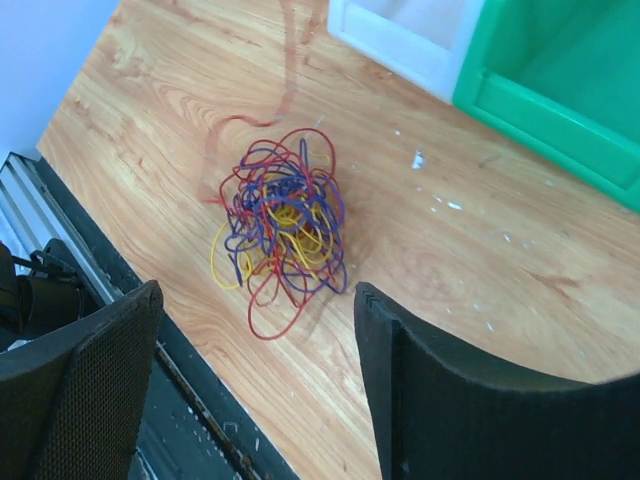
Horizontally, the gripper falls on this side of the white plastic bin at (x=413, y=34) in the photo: left
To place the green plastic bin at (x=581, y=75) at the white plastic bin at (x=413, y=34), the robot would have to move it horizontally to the left in the image.
